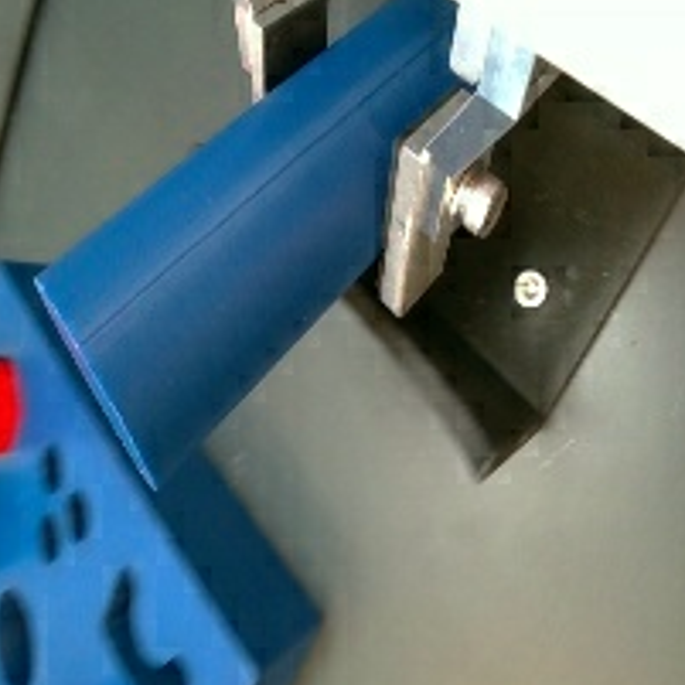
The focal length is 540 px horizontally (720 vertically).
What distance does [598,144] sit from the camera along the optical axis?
0.178 metres

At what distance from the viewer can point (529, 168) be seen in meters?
0.188

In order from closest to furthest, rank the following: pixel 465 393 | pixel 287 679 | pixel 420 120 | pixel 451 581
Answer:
pixel 420 120 → pixel 465 393 → pixel 451 581 → pixel 287 679

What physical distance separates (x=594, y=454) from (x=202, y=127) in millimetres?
213

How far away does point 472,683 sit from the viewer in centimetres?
20.7

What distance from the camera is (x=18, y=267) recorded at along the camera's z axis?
29.3cm

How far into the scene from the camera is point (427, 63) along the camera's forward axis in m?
0.138

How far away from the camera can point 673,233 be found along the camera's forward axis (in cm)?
17.3

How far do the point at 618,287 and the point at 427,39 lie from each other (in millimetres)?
88

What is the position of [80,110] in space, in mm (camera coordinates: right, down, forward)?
(-167, -111, 326)

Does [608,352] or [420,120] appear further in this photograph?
[608,352]

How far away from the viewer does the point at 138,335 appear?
96 mm

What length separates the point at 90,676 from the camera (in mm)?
245

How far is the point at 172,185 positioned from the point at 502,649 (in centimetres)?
17.1

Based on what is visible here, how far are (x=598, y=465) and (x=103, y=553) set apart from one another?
0.678ft

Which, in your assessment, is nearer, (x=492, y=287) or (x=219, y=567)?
(x=492, y=287)

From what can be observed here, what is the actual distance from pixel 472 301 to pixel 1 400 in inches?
9.37

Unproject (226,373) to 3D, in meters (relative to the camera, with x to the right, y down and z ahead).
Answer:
(-0.024, 0.005, 0.108)

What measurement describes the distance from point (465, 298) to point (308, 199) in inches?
3.97

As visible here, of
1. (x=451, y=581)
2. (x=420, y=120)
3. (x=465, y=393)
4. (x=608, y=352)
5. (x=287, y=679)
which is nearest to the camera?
(x=420, y=120)

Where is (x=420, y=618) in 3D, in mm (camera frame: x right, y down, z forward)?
(31, 83, 217)

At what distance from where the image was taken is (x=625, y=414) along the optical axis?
0.181 m
